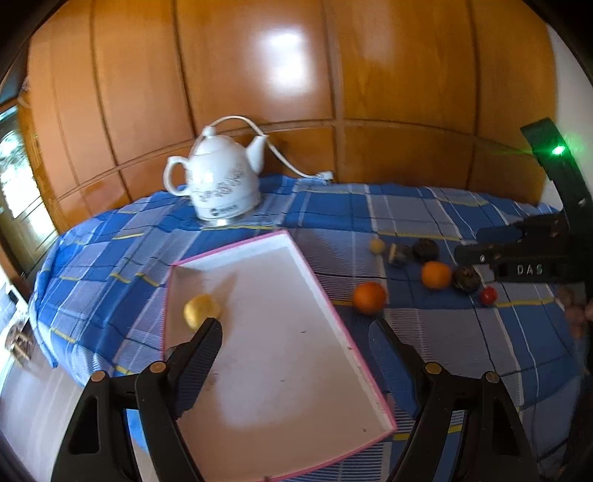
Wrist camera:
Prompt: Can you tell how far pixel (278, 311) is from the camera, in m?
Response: About 0.263 meters from the camera.

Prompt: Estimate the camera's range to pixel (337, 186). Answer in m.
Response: 0.527 meters from the camera.

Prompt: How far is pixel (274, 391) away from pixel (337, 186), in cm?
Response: About 46.8 centimeters.

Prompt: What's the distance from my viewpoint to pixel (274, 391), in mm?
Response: Roughly 189 millimeters from the viewpoint.

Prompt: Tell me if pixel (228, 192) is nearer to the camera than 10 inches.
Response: no

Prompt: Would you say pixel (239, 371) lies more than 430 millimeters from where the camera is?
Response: no

